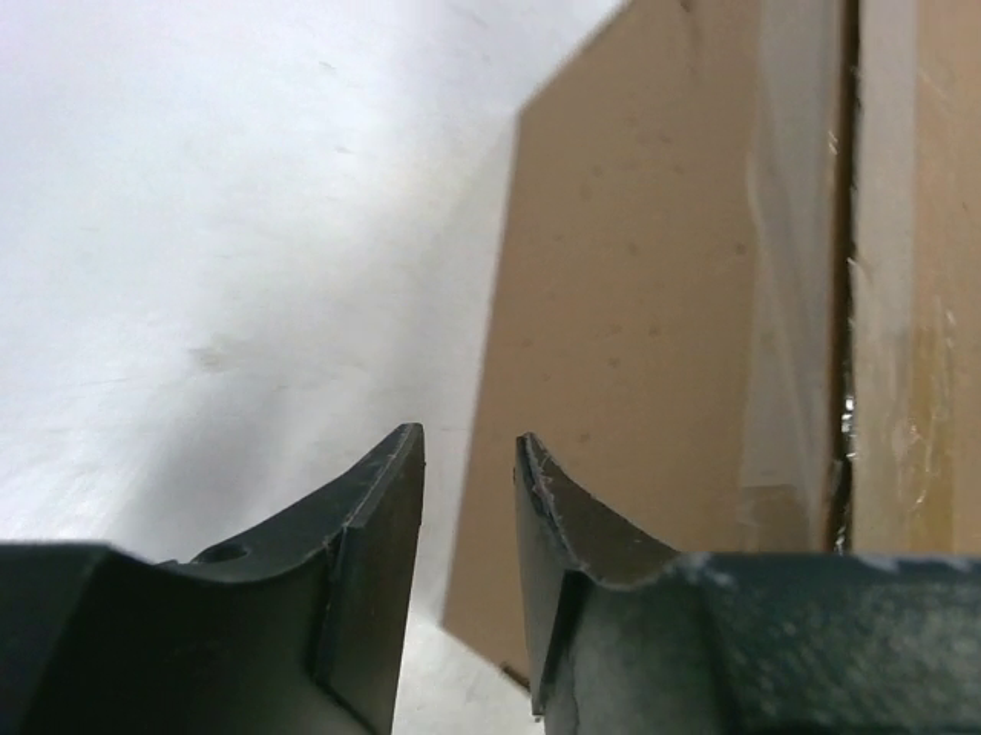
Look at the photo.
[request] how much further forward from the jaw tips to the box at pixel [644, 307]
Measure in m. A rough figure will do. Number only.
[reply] 0.05
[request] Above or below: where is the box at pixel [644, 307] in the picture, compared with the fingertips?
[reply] above
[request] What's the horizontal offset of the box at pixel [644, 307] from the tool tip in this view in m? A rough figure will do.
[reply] right 0.05
